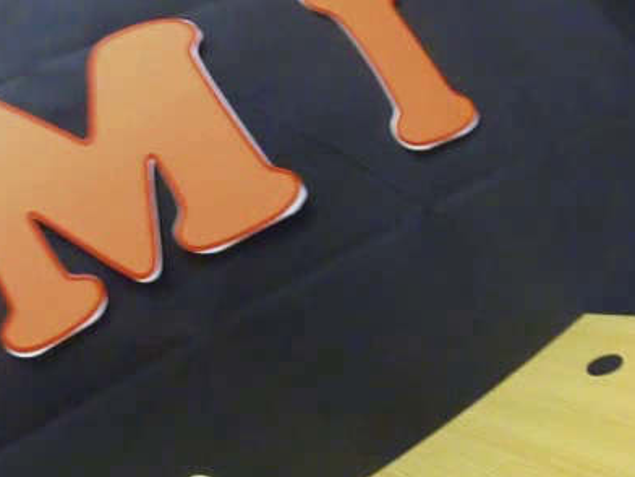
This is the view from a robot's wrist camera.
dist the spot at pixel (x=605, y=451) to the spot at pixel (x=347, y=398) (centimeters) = 32.6
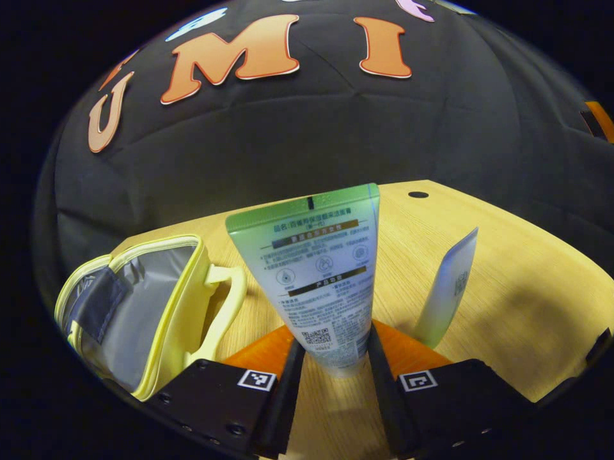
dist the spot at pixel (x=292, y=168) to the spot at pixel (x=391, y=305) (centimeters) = 44.5
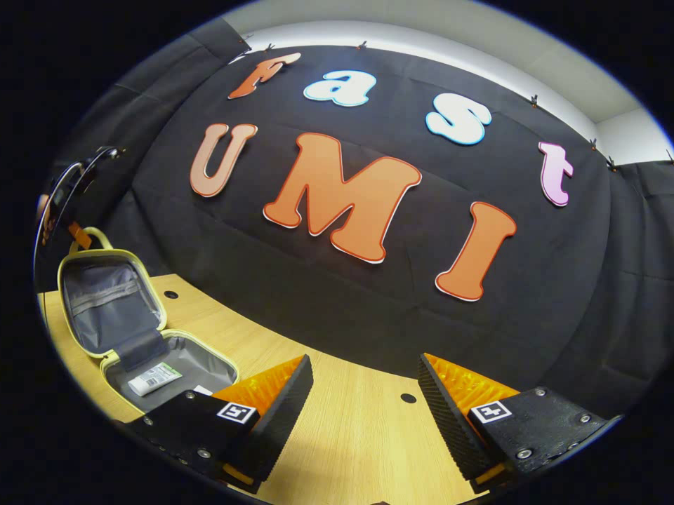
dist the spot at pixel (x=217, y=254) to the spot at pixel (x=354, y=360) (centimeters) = 54.0
